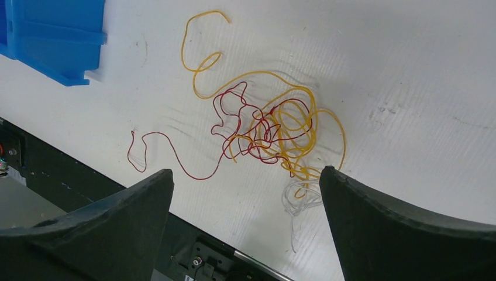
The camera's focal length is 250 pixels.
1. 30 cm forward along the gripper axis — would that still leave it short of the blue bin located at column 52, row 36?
No.
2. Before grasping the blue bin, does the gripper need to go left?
Yes.
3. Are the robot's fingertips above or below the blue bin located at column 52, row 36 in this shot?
Below.
